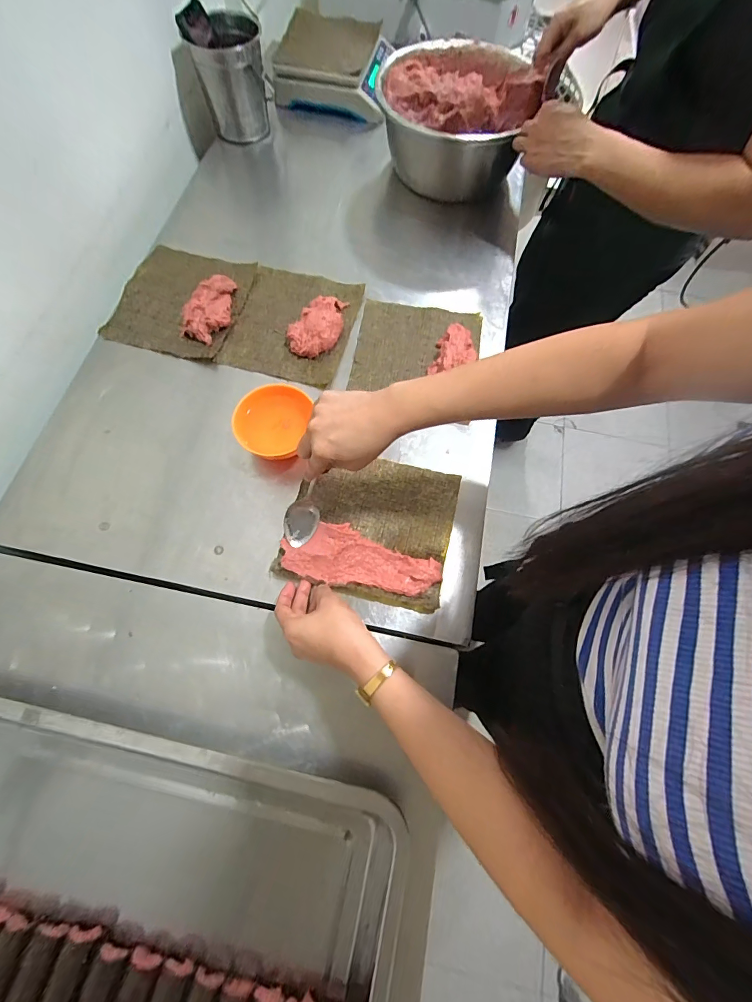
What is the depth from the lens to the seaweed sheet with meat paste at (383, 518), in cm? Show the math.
Opposite edges: (385, 459), (385, 604)
Physical size across the view ≈ 18.1 cm
Apparent size = 604 - 459 = 145 px
Focal length ≈ 390 px
Distance from the camera = focal length * physical size / apparent size = 390 * 18.1 / 145 = 48.7 cm
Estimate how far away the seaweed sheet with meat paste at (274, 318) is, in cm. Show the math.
Opposite edges: (241, 310), (348, 338)
Physical size across the view ≈ 16.9 cm
Apparent size = sqrt((348 - 241)^2 + (338 - 310)^2) = 111 px
Distance from the camera = focal length * physical size / apparent size = 390 * 16.9 / 111 = 59.4 cm
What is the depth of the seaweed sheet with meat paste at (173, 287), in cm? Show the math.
Opposite edges: (100, 334), (256, 264)
Physical size across the view ≈ 26.6 cm
Apparent size = sqrt((256 - 100)^2 + (334 - 264)^2) = 171 px
Distance from the camera = focal length * physical size / apparent size = 390 * 26.6 / 171 = 60.7 cm
